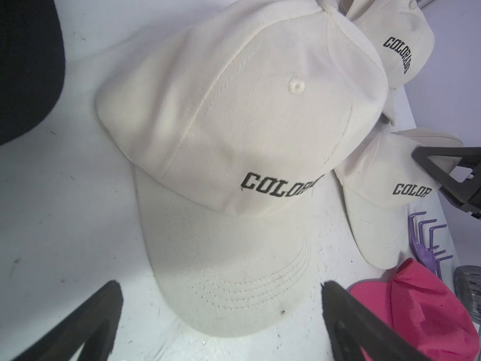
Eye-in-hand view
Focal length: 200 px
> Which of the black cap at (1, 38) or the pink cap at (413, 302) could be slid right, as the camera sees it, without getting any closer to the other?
the pink cap
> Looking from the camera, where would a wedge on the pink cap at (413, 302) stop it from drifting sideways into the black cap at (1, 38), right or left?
left
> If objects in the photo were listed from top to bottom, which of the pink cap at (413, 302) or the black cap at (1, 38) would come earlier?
the black cap
